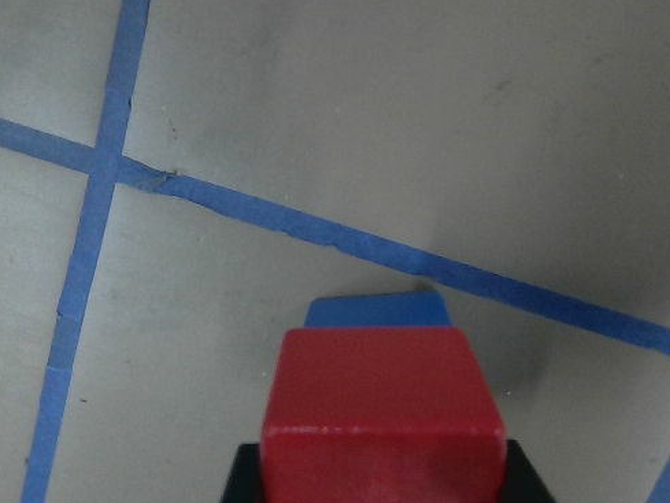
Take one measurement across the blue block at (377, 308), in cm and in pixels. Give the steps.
Physical size ≈ 4.7 cm
Opposite edges: (308, 310), (445, 307)
Size in the image = √((445 − 308)² + (310 − 307)²) = 137 px
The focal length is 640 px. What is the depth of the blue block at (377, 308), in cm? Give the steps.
Distance = focal length × physical size / size in the image = 640 × 4.7 / 137 = 22.0 cm
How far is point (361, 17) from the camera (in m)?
0.208
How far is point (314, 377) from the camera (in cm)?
14.9
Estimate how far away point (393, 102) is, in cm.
21.4
